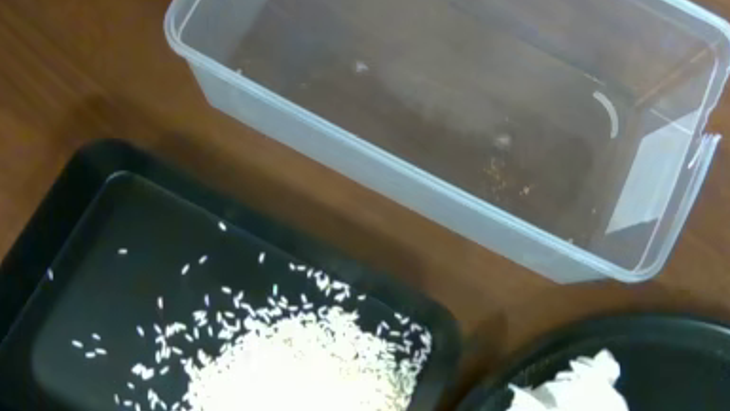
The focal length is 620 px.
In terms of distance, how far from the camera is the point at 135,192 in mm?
418

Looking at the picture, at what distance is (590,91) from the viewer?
48.1cm

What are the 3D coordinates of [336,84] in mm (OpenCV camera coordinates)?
(-21, -89, 460)

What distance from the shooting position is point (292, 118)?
1.164ft

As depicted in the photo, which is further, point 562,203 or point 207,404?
point 562,203

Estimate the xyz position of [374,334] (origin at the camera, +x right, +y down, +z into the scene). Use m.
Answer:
(0.006, 0.087, 0.411)

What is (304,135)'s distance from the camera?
382mm

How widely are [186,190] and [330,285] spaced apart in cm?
11.6

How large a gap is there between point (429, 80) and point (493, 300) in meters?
0.170

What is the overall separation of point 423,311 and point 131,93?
0.256m

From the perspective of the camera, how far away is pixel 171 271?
0.407 metres

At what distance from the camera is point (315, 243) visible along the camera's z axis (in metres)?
0.405

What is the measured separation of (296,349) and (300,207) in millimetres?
98

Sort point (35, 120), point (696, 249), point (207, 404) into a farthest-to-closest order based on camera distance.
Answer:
1. point (696, 249)
2. point (35, 120)
3. point (207, 404)

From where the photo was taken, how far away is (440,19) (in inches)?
18.97

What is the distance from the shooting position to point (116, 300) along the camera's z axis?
39.8cm

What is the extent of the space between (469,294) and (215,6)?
254 mm

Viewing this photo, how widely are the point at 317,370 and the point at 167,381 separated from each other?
3.79 inches

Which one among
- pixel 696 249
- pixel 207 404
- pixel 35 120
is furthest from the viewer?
pixel 696 249

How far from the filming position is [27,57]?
0.439 m

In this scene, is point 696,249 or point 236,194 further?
point 696,249

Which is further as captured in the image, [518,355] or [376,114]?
[376,114]

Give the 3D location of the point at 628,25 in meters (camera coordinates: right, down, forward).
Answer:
(0.180, -0.123, 0.428)
